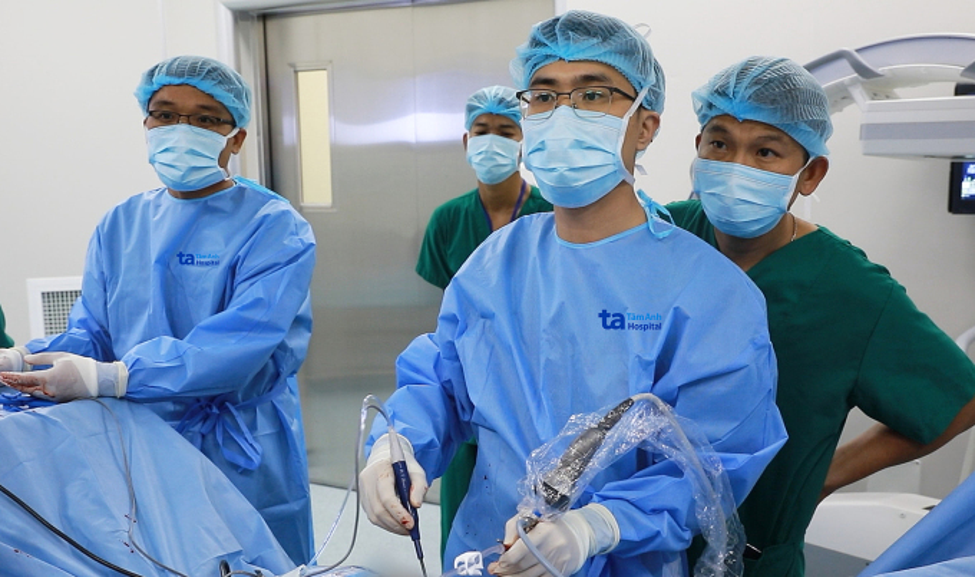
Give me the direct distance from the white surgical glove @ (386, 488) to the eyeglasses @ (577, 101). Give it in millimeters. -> 492 mm
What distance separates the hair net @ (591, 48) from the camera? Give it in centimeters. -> Close to 145.9 cm.
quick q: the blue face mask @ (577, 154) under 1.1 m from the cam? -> No.
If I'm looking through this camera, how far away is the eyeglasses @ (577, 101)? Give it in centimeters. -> Its depth is about 148.3 cm.
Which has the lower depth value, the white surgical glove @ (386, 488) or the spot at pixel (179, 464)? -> The white surgical glove @ (386, 488), it seems.
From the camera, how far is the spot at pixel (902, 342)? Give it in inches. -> The spot at pixel (902, 342) sits about 62.7 in away.
